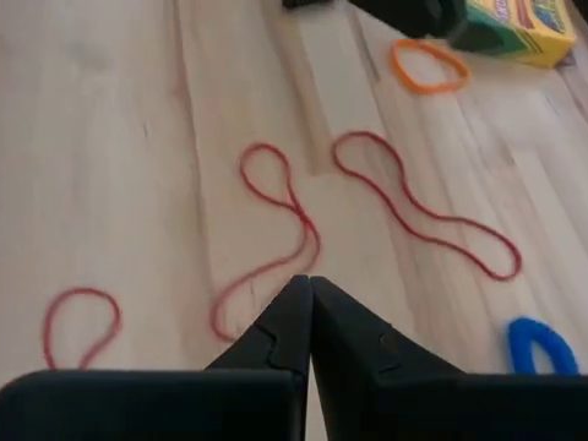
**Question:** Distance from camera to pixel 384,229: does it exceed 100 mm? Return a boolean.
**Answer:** True

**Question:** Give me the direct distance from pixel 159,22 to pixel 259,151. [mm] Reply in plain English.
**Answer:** Somewhere around 133 mm.

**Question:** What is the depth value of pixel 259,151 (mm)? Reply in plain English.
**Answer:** Depth: 262 mm.

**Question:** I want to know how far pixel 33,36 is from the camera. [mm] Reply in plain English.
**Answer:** 266 mm from the camera.

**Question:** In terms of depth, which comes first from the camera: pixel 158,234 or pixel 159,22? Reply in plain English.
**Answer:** Should be pixel 158,234.

